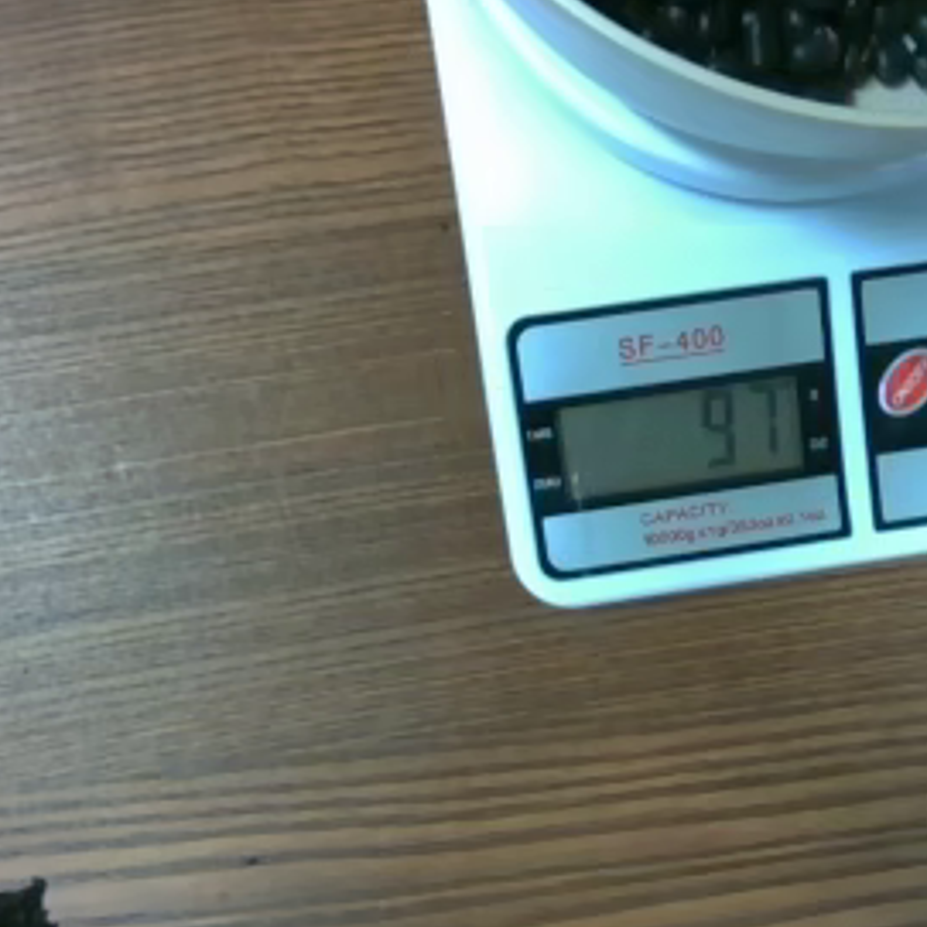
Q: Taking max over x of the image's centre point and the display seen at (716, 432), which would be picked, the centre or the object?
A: the object
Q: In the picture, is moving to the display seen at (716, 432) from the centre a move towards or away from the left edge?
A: away from
